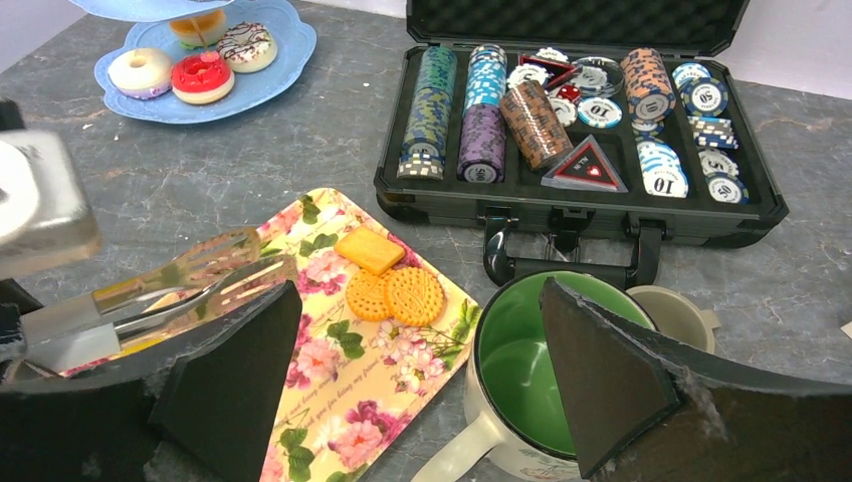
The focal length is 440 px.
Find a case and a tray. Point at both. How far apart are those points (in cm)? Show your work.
Case: pixel (587, 27), depth ≈ 45.4 cm
Tray: pixel (258, 85), depth ≈ 51.8 cm
Offset in the image plane ≈ 37.2 cm
Depth offset = 51.8 - 45.4 = 6.4 cm
Straight-line distance = √(offset in the image plane² + depth offset²) = √(37.2² + 6.4²) = 37.7 cm
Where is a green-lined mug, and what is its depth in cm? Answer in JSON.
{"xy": [515, 431], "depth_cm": 20.4}
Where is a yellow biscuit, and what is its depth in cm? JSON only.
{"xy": [365, 248], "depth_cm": 36.9}
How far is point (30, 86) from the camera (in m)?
0.539
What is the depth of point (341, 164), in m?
0.450
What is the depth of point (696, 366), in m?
0.076
